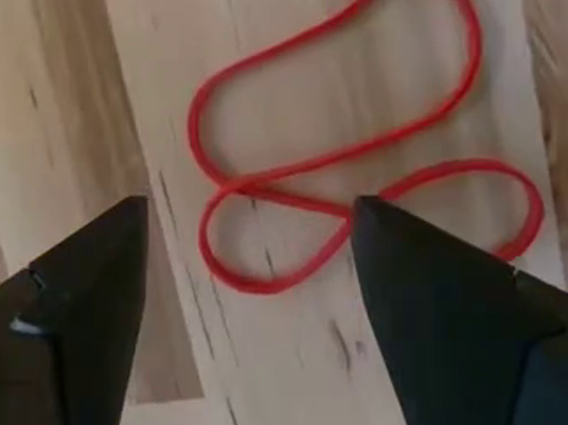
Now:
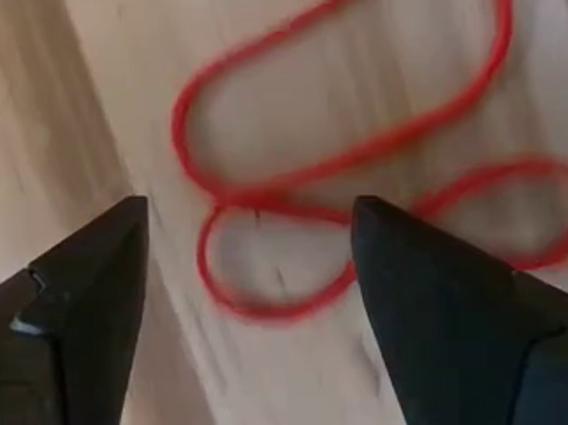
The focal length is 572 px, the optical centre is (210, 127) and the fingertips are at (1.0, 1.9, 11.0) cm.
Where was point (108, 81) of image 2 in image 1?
[136, 78]
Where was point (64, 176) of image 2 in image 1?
[90, 157]
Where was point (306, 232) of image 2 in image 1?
[297, 217]
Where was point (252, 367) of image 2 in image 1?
[240, 336]
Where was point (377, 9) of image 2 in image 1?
[370, 32]
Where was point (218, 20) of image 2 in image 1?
[237, 33]
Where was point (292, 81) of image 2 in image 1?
[294, 88]
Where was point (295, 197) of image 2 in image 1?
[290, 186]
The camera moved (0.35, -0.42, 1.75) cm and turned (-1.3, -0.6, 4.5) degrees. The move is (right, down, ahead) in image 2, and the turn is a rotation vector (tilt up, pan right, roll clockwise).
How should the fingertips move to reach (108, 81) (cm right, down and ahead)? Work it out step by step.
In image 1: (136, 78)
Lens distortion: small
With the camera's turn undone = (136, 78) rotated by (1.3, 0.6, -4.5) degrees = (138, 71)
Disparity in x = 138 − 108 = 30 px
Pixels from centre = 138 − 210 = -72 px
Depth = (focal length × move right − pixels from centre × move ahead) / disparity = (572 × 0.35 − (-72) × 1.75) / 30 = (200.2 − (-126)) / 30 = 326.2 / 30 = 10.9 cm
Right of the camera = (x − centre x) × depth / focal length = (108 − 210) × 10.9 / 572 = -1.9 cm
Down from the camera = (y − centre y) × depth / focal length = (81 − 127) × 10.9 / 572 = -0.9 cm
Offset = (right, down, depth) − fingertips = (-1.9, -0.9, 10.9) − (1.0, 1.9, 11.0) = (-2.9, -2.8, -0.1) cm
Between the fingers? no
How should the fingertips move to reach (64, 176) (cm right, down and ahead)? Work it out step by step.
In image 1: (90, 157)
Lens distortion: small
With the camera's turn undone = (90, 157) rotated by (1.3, 0.6, -4.5) degrees = (99, 153)
Disparity in x = 99 − 64 = 35 px
Pixels from centre = 99 − 210 = -111 px
Depth = (focal length × move right − pixels from centre × move ahead) / disparity = (572 × 0.35 − (-111) × 1.75) / 35 = (200.2 − (-194.25)) / 35 = 394.45 / 35 = 11.3 cm
Right of the camera = (x − centre x) × depth / focal length = (64 − 210) × 11.3 / 572 = -2.9 cm
Down from the camera = (y − centre y) × depth / focal length = (176 − 127) × 11.3 / 572 = 1.0 cm
Offset = (right, down, depth) − fingertips = (-2.9, 1.0, 11.3) − (1.0, 1.9, 11.0) = (-3.9, -0.9, 0.3) cm
Between the fingers? maybe
